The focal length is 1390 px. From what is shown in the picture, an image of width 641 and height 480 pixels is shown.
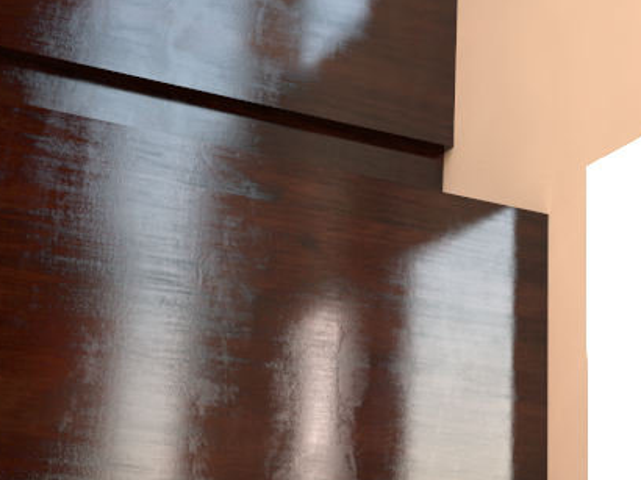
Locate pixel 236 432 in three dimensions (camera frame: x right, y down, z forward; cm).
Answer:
(-21, 48, 349)

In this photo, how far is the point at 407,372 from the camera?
373cm

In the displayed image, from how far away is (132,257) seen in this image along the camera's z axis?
350 cm

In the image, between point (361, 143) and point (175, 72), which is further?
point (361, 143)

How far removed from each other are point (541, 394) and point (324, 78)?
52.2 inches

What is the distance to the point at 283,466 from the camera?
3.52 m

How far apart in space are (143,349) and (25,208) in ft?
1.49

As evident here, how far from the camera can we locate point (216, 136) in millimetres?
4428

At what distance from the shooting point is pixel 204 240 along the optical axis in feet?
11.8

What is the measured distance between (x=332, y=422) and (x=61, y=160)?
38.1 inches

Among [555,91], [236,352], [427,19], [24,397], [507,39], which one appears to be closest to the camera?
[24,397]

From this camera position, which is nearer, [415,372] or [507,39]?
[415,372]

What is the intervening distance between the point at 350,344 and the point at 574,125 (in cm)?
95

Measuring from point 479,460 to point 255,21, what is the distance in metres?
1.65

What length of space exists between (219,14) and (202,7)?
0.20 ft

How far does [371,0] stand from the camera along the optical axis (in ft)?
15.5

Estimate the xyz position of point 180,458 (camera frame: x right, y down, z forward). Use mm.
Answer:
(-344, 537, 3416)

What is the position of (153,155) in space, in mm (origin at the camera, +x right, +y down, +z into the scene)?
(-434, -220, 3600)

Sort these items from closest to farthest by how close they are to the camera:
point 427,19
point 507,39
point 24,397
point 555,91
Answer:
point 24,397, point 555,91, point 507,39, point 427,19

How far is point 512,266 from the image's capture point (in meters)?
3.96

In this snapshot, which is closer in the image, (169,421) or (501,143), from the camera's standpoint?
(169,421)

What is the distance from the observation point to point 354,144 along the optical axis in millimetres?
4629

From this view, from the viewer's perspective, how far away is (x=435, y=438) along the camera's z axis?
12.2 ft
